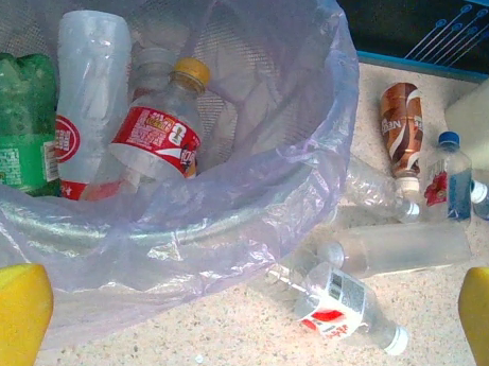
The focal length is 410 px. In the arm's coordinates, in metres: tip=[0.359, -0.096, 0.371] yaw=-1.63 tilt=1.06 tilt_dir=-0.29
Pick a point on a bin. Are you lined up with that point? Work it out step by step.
Bin: at (333, 85)
Spot straight below the gripper: (104, 359)
Offset right in the image ≈ 0.064 m
Offset up in the image ≈ 0.114 m
Image right, in the arm's axes = (cos(yaw), sin(yaw)) = (cos(-1.63), sin(-1.63)) = (-0.059, -0.998)
Image up, in the arm's axes = (-sin(yaw), cos(yaw)) = (0.998, -0.059)
Move = offset right × image right + offset up × image up = 0.064 × (-0.059, -0.998) + 0.114 × (0.998, -0.059) = (0.110, -0.071) m
New position = tip + move = (0.359, -0.096) + (0.110, -0.071) = (0.469, -0.167) m
Distance to move = √(0.110² + (-0.071)²) = 0.131 m
Lined up (within 0.02 m)? 0.131 ≥ 0.02, so no
